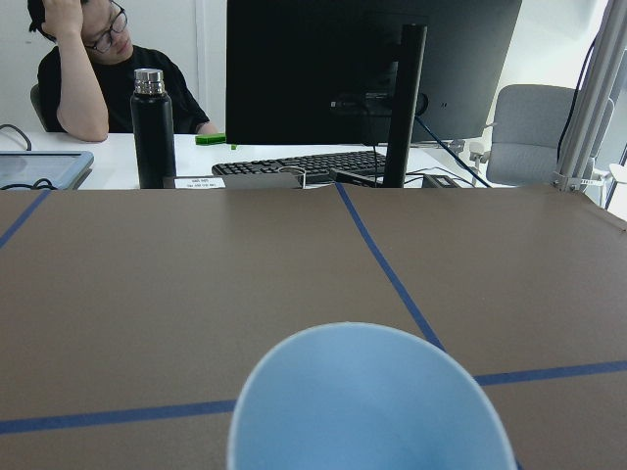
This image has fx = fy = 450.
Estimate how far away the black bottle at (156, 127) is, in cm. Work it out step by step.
Physical size: about 6.8 cm
Edges: (134, 130), (173, 126)
Size in the image = sqrt((173 - 134)^2 + (130 - 126)^2) = 39 px
Distance from the camera = focal length * physical size / size in the image = 450 * 6.8 / 39 = 78.5 cm
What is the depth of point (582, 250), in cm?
54.7
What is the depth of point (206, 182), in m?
0.755
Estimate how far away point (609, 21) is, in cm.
60.9
